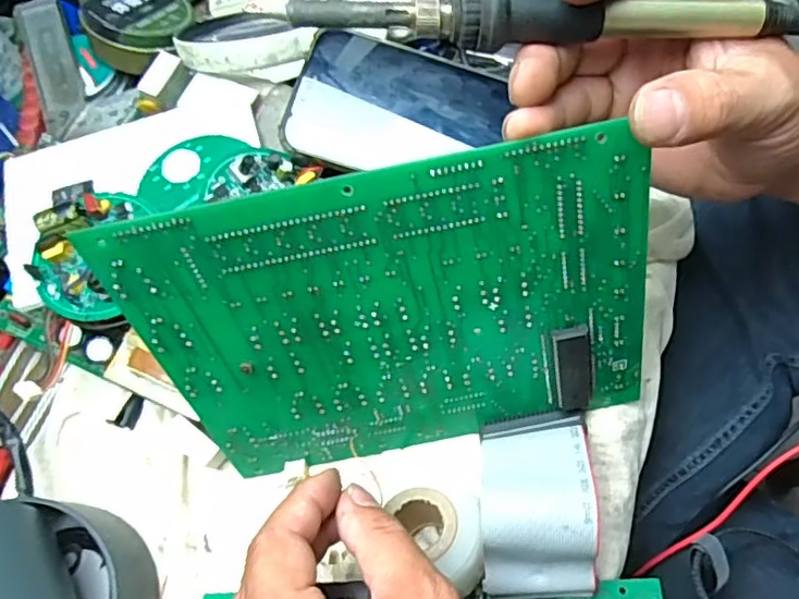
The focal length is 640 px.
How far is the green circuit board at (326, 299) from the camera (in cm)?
28.4
